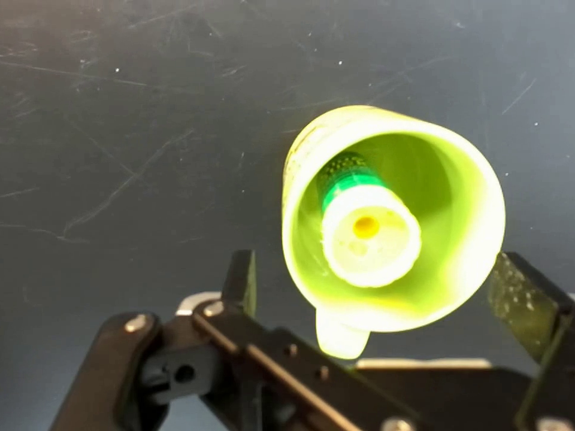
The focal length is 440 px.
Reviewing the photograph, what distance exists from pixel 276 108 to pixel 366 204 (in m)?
0.12

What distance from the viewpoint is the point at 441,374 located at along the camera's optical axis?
0.09 m

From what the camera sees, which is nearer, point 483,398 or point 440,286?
point 483,398

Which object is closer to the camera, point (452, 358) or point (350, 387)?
point (350, 387)

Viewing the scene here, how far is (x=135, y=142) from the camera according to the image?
249 mm

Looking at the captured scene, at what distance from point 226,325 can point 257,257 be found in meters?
0.17

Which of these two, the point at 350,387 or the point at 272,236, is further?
the point at 272,236

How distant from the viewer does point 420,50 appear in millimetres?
236

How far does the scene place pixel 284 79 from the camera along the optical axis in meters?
0.24

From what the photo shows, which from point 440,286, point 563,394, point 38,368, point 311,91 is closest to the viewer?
point 563,394

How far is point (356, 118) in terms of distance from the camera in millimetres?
195

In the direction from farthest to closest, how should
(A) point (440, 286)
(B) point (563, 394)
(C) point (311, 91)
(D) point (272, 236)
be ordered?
(D) point (272, 236)
(C) point (311, 91)
(A) point (440, 286)
(B) point (563, 394)

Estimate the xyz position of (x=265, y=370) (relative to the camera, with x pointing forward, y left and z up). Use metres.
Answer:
(0.086, 0.004, -0.031)

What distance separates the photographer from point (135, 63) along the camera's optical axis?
23.6cm

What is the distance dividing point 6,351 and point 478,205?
30.3 cm

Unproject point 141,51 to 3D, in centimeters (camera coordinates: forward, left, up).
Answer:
(23.4, 7.7, 8.7)

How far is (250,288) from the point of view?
0.443 ft

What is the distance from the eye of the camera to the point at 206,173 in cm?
25.6

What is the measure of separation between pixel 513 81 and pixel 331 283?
0.525 feet

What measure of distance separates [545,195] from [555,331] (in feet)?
0.55

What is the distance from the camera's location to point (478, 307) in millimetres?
287

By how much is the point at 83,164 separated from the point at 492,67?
235mm

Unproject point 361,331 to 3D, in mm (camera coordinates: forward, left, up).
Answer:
(194, -33, -51)
